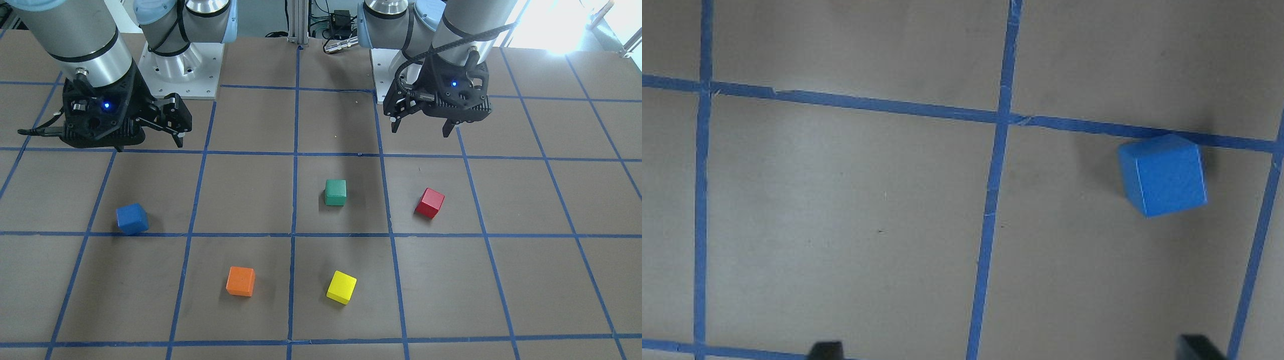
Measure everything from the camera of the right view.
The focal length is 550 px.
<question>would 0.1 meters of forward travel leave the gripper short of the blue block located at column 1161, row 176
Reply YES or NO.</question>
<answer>YES</answer>
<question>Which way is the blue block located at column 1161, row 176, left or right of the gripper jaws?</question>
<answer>Right, no doubt.</answer>
